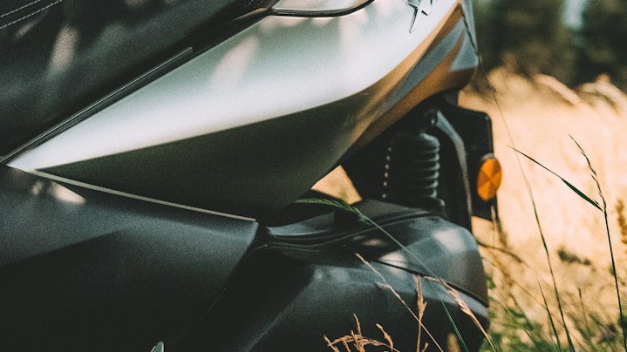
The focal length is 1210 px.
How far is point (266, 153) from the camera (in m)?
1.319
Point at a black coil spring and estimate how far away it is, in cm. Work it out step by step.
Location: (412, 169)
Endpoints: (409, 203), (414, 132)
Size in pixels = sqrt((414 - 409)^2 + (203 - 132)^2) = 71 px
Physical size ≈ 9.5 cm
Distance from the camera = focal length * physical size / size in pixels = 1210 * 9.5 / 71 = 161.9 cm
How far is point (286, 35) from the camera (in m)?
1.327
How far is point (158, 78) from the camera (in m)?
1.261
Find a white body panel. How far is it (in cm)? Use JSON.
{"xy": [282, 60], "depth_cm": 132.1}
